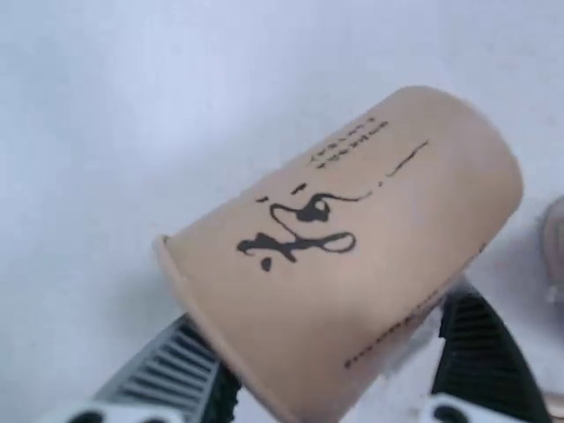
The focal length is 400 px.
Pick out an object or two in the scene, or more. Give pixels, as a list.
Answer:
- tan paper cup (344, 256)

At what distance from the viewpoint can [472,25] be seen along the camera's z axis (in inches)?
5.58

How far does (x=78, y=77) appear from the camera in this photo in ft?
0.489

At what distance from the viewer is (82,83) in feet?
0.489

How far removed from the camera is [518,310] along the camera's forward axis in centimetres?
14.0

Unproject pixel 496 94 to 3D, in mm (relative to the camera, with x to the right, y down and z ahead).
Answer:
(78, -39, 141)

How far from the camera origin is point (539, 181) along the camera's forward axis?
140 millimetres

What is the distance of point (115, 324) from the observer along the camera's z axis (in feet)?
0.485

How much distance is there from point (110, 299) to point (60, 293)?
0.062ft

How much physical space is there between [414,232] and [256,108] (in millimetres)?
75

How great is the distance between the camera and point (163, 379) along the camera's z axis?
0.109m

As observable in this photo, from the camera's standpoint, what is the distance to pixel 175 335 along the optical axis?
0.399 ft

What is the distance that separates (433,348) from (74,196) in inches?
5.52

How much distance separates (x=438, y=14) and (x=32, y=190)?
161mm

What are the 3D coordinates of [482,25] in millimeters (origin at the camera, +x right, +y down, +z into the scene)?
(74, -64, 142)
